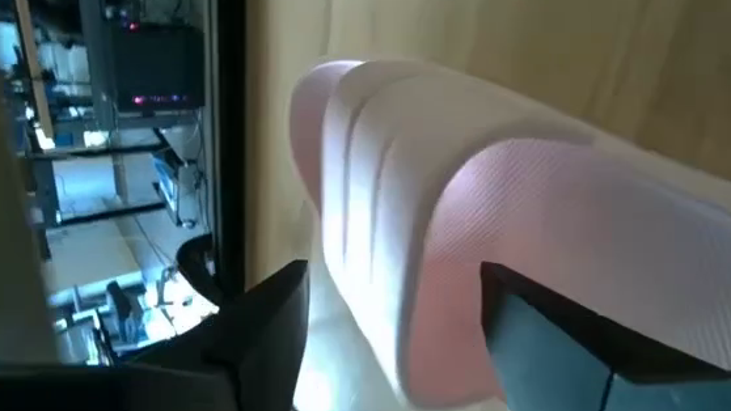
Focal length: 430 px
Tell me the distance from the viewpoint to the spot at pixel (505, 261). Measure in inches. The estimated depth of the spot at pixel (505, 261) from the camera is 5.2 inches.
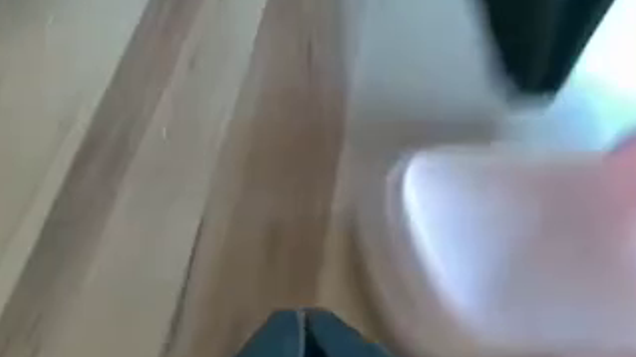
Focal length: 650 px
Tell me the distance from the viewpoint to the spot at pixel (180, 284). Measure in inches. The estimated depth of the spot at pixel (180, 284) from the camera is 7.5 inches.
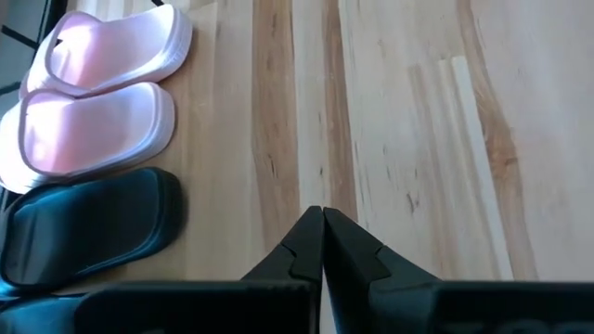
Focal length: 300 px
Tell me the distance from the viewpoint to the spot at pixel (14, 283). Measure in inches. The estimated depth of the spot at pixel (14, 283) from the camera is 11.4 inches.
